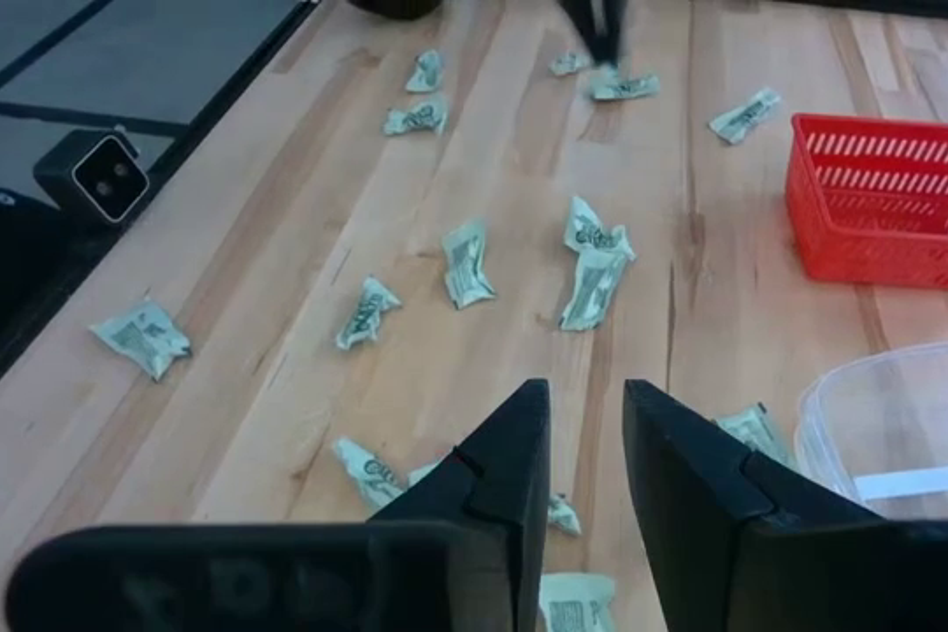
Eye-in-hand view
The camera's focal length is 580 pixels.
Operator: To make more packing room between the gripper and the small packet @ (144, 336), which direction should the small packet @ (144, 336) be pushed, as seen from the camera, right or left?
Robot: left
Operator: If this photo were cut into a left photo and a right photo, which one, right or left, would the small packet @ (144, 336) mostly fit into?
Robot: left
